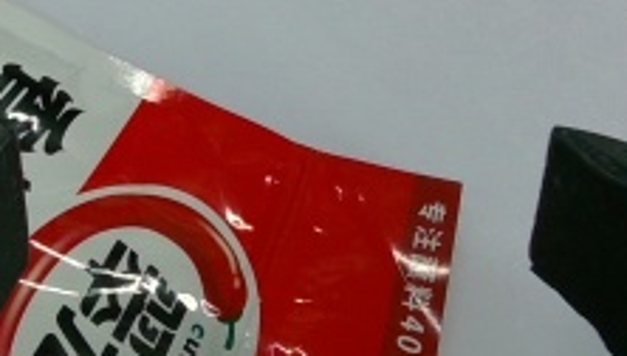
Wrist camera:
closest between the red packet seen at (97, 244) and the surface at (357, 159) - The red packet seen at (97, 244).
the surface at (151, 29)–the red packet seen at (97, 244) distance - 0.087m.
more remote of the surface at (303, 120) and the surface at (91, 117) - The surface at (303, 120).
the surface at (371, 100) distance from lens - 0.225m.
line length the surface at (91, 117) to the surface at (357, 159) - 0.087m.
